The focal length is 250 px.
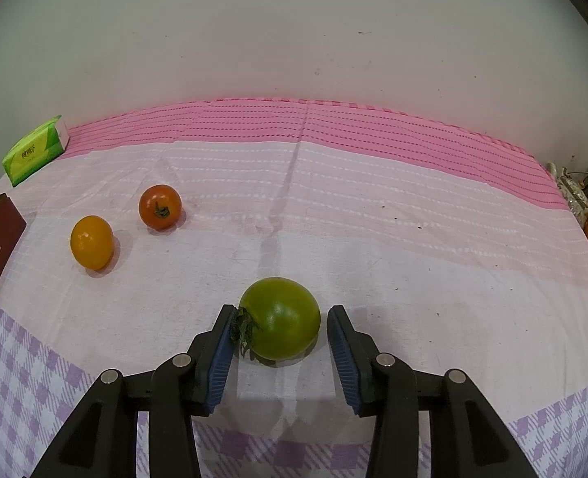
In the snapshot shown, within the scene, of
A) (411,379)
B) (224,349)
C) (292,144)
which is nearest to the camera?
(411,379)

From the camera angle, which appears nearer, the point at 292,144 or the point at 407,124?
the point at 292,144

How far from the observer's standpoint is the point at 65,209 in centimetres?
17.8

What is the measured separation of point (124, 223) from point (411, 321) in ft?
0.691

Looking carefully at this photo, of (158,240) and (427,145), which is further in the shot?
(427,145)

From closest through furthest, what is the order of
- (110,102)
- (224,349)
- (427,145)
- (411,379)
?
1. (411,379)
2. (224,349)
3. (427,145)
4. (110,102)

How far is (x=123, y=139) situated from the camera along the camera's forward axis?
275 mm

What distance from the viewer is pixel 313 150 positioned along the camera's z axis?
0.767ft

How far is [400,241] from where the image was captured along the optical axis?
0.521 ft

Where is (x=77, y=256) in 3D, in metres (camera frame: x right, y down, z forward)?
(-0.141, 0.010, 0.120)

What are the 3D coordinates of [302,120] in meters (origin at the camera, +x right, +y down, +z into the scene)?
(0.012, -0.144, 0.284)

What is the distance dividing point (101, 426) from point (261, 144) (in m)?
0.253

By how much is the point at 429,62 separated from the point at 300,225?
1.110 ft

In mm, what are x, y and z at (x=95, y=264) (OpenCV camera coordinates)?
(-128, 16, 126)

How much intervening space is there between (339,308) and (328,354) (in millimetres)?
24

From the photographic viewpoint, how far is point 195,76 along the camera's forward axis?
1.039 feet

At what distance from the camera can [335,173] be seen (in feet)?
0.687

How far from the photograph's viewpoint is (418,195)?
0.644ft

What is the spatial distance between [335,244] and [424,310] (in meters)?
0.067

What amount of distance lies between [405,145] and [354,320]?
22.5 centimetres

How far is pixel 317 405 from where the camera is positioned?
0.311ft

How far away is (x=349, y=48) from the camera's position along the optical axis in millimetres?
276

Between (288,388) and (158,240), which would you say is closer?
(288,388)
